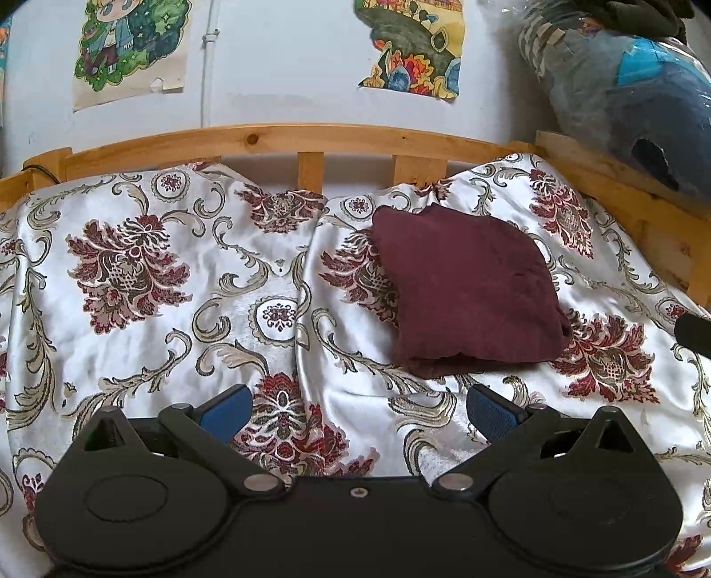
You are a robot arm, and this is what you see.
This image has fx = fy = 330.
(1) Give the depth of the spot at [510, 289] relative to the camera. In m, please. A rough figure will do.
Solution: 0.35 m
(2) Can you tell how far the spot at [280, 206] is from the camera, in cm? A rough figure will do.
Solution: 53 cm
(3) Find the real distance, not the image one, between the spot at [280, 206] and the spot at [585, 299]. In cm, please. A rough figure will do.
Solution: 49 cm
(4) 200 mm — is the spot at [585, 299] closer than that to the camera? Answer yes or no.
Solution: No
